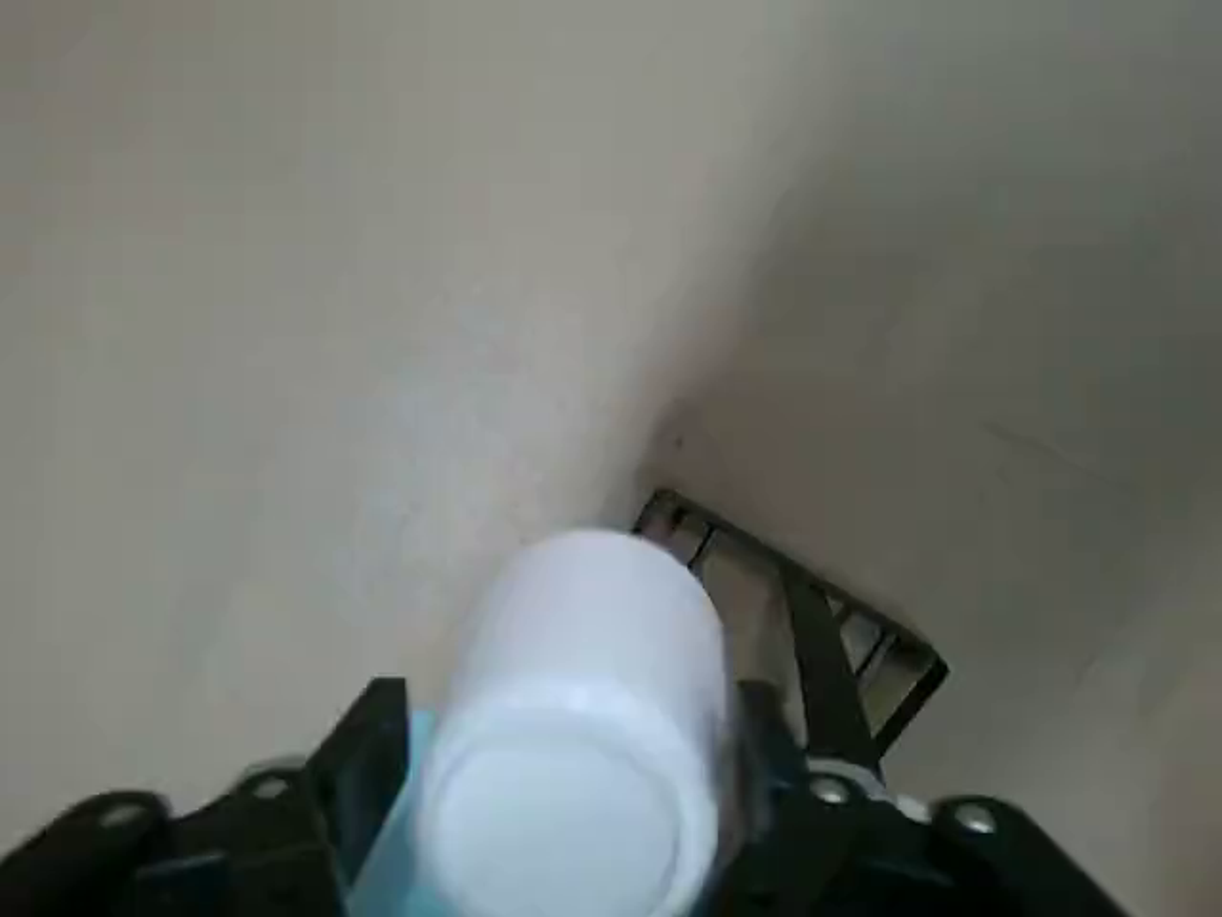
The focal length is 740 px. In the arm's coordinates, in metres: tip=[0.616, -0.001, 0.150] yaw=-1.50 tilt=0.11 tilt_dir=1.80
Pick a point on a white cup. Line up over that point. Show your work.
White cup: at (575, 734)
Spot straight below the gripper: (575, 709)
Gap right in the image: about 0.006 m
Gap up in the image: about 0.012 m (as if seen from straight overhead; perspective puts the point's pixel below the landing spot)
Image right, in the arm's axes = (cos(yaw), sin(yaw)) = (cos(-1.50), sin(-1.50)) = (0.071, -0.997)
Image up, in the arm's axes = (-sin(yaw), cos(yaw)) = (0.997, 0.071)
Move = gap right * image right + gap up * image up = 0.006 * (0.071, -0.997) + 0.012 * (0.997, 0.071) = (0.012, -0.005) m
Target = tip + move = (0.616, -0.001) + (0.012, -0.005) = (0.628, -0.006) m
Distance to move = sqrt(0.012^2 + (-0.005)^2) = 0.013 m
Already lined up (within 0.02 m)? 0.013 < 0.02, so yes
